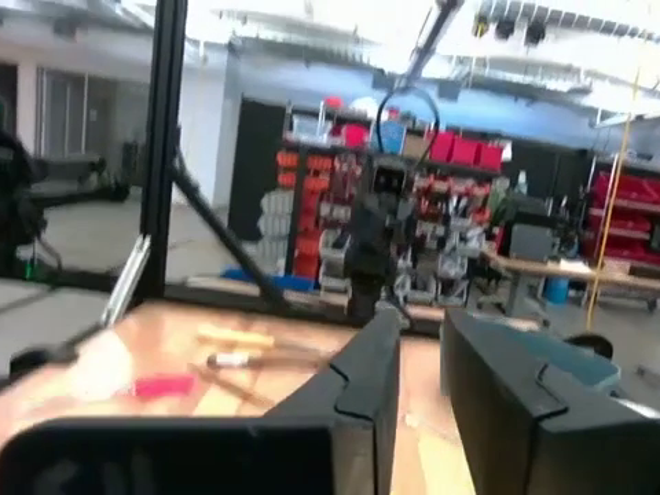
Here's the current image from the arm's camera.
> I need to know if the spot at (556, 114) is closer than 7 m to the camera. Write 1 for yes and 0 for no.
1
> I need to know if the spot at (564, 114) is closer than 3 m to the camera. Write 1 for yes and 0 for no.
0
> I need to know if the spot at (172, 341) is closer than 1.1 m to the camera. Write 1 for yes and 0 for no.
1
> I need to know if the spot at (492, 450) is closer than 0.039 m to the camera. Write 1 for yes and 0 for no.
0
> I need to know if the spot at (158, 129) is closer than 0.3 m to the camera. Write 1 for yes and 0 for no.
0
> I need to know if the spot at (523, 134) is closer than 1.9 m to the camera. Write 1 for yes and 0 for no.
0
